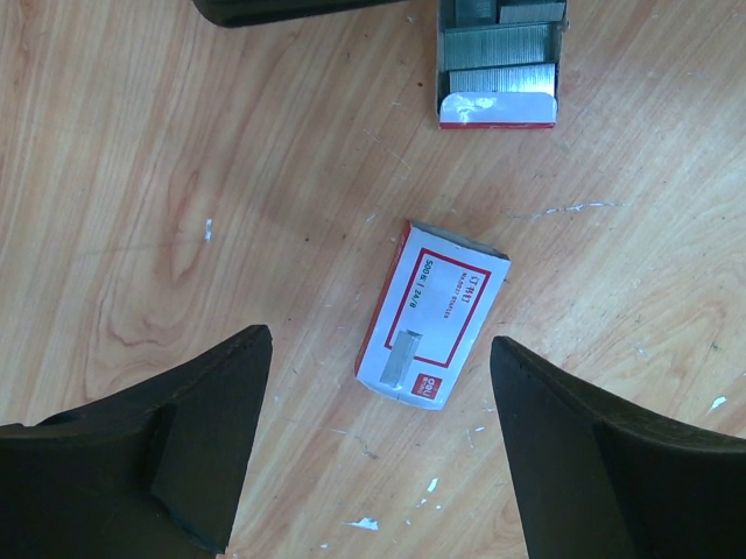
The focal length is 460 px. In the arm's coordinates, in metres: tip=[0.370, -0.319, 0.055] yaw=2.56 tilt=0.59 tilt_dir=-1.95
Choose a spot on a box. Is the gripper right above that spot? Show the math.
Box: at (444, 282)
Spot straight below the gripper: (387, 313)
Offset right in the image ≈ 0.021 m
Offset up in the image ≈ 0.014 m
Image right, in the arm's axes = (cos(yaw), sin(yaw)) = (cos(2.56), sin(2.56)) = (-0.836, 0.549)
Image up, in the arm's axes = (-sin(yaw), cos(yaw)) = (-0.549, -0.836)
Move = offset right × image right + offset up × image up = 0.021 × (-0.836, 0.549) + 0.014 × (-0.549, -0.836) = (-0.025, 0.000) m
Goal = tip + move = (0.370, -0.319) + (-0.025, 0.000) = (0.345, -0.319) m
Length of the move = √((-0.025)² + 0.000²) = 0.025 m
Lined up (within 0.02 m)? 0.025 ≥ 0.02, so no
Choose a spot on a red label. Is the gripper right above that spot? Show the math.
Red label: at (426, 387)
Spot straight below the gripper: (387, 313)
Offset right in the image ≈ 0.016 m
Offset up in the image ≈ -0.031 m
Image right, in the arm's axes = (cos(yaw), sin(yaw)) = (cos(2.56), sin(2.56)) = (-0.836, 0.549)
Image up, in the arm's axes = (-sin(yaw), cos(yaw)) = (-0.549, -0.836)
Move = offset right × image right + offset up × image up = 0.016 × (-0.836, 0.549) + (-0.031) × (-0.549, -0.836) = (0.004, 0.035) m
Goal = tip + move = (0.370, -0.319) + (0.004, 0.035) = (0.374, -0.284) m
Length of the move = √(0.004² + 0.035²) = 0.035 m
Lined up (within 0.02 m)? 0.035 ≥ 0.02, so no
